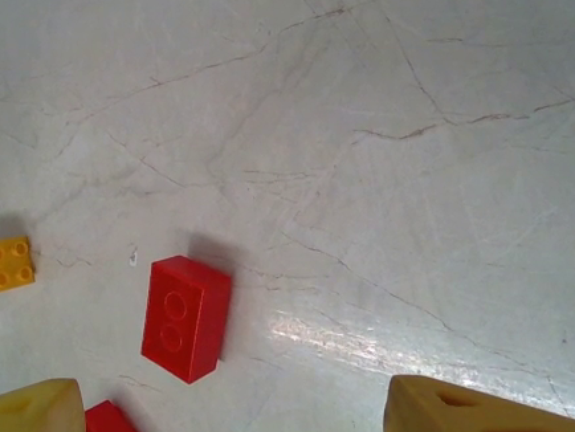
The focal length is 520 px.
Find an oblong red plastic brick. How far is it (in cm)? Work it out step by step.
Location: (187, 318)
Endpoints: (180, 378), (193, 260)
Span in the image = √((193 − 180)² + (378 − 260)²) = 119 px
Physical span ≈ 5.3 cm
Depth = focal length × physical span ÷ span in the image = 520 × 5.3 ÷ 119 = 23.2 cm
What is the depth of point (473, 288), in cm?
17.5
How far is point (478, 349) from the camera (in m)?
0.176
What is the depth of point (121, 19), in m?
0.263
